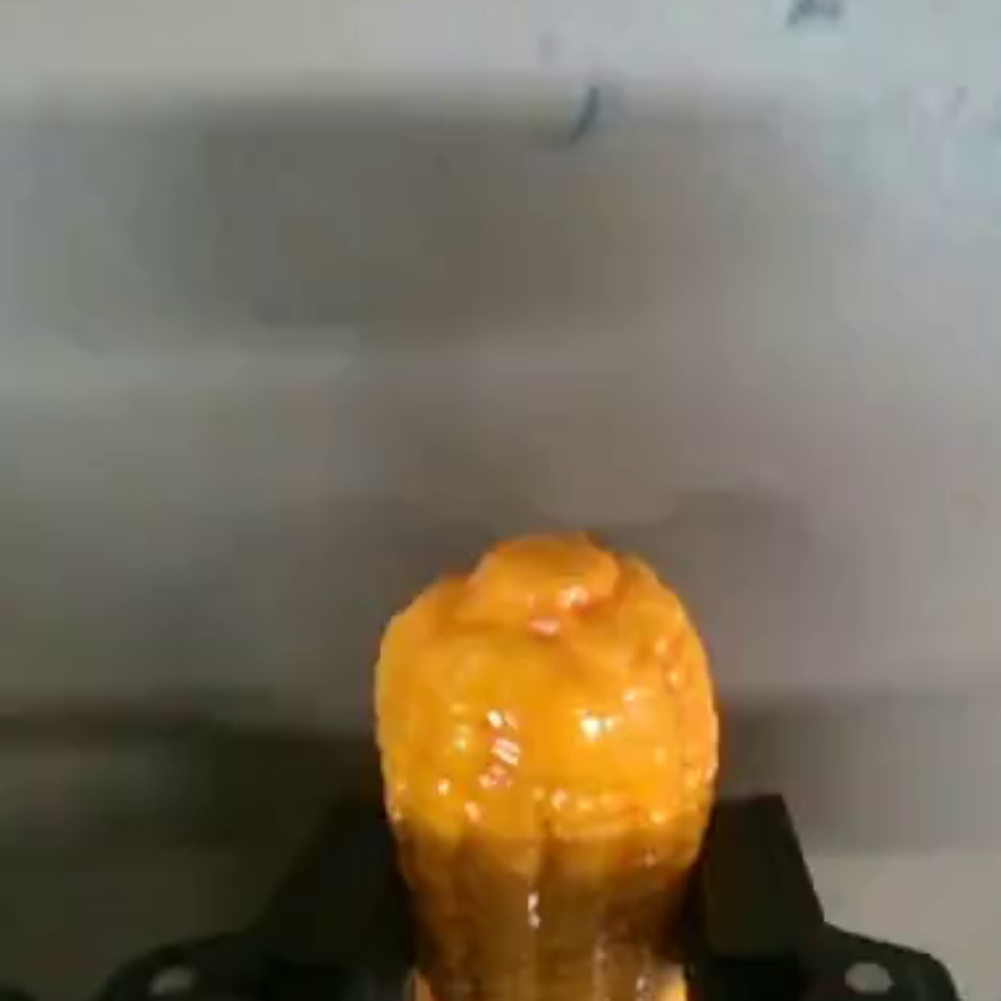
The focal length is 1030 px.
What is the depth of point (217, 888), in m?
0.181
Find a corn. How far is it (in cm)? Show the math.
Pixel: (545, 693)
Edge pixels: (397, 839), (701, 839)
Size in the image = 701 − 397 = 304 px
True size ≈ 3.7 cm
Depth = focal length × true size / size in the image = 1030 × 3.7 / 304 = 12.5 cm
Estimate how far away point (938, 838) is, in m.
0.176
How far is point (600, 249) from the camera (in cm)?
14.4
